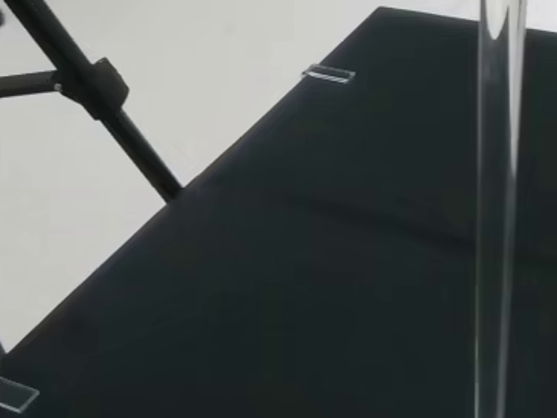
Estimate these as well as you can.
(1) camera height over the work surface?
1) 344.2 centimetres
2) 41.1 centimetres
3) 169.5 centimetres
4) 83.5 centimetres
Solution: 2) 41.1 centimetres
